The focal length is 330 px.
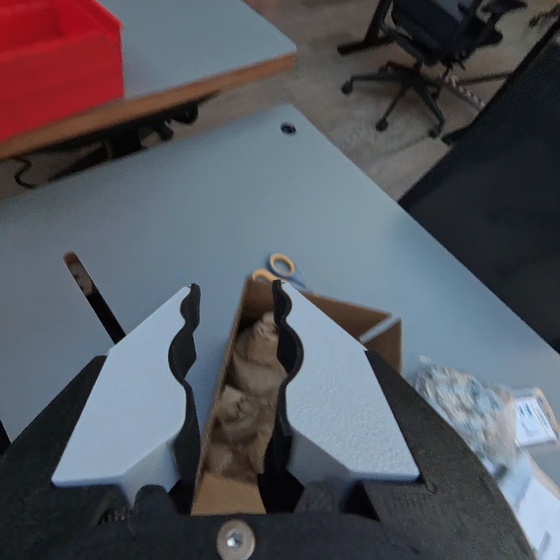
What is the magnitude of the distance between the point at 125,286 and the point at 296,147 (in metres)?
0.471

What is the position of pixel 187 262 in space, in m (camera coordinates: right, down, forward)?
(-0.157, -0.026, 0.527)

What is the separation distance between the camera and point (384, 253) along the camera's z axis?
2.095 ft

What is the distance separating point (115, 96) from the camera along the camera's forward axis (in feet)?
1.716

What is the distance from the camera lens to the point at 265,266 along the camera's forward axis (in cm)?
56.0

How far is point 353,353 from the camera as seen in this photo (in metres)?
0.095

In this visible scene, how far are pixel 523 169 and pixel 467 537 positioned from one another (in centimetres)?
78.2

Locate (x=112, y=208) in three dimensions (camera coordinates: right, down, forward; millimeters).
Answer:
(-293, -120, 547)

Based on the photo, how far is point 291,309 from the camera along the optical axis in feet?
0.375

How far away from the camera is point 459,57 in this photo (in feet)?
6.416

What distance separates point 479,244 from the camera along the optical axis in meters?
0.754

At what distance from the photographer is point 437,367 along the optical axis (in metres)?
0.498

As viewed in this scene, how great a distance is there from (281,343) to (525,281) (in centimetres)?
77.2

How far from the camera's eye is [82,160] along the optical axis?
142.0 centimetres

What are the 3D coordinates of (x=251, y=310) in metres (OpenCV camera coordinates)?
(-0.037, 0.039, 0.383)

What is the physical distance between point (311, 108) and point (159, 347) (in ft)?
7.773

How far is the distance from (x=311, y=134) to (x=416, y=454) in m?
0.791
